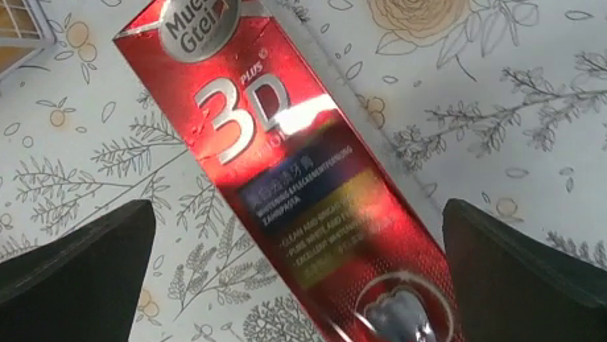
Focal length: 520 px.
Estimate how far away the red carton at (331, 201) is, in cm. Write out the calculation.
Physical span ≈ 5.3 cm
Edges: (262, 251), (381, 167)
Apparent span = √((381 - 262)² + (251 - 167)²) = 146 px
Distance = focal length × physical span / apparent span = 520 × 5.3 / 146 = 18.9 cm
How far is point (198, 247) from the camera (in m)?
0.242
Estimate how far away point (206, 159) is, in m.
0.191
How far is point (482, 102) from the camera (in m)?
0.201
